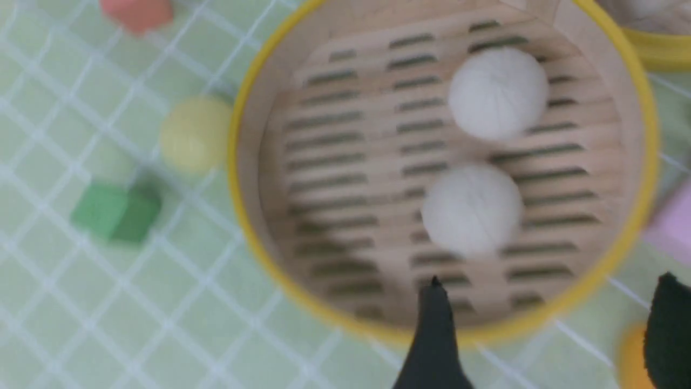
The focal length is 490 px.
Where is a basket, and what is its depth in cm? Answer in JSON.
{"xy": [248, 129], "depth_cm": 29.7}
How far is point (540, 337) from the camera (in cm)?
30.2
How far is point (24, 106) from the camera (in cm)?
41.9
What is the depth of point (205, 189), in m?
0.37
